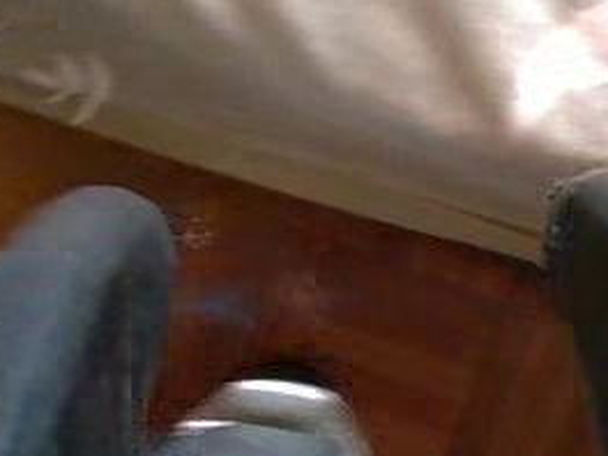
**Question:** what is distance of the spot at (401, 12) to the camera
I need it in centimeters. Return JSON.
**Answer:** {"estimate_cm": 27.7}

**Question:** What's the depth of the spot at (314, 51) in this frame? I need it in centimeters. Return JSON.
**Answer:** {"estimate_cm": 29.7}

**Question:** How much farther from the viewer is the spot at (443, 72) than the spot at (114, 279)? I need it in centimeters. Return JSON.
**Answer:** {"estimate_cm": 20.8}

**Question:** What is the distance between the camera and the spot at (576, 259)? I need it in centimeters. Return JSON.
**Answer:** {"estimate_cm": 9.6}

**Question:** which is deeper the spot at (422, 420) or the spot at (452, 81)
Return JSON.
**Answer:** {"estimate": "spot at (422, 420)"}

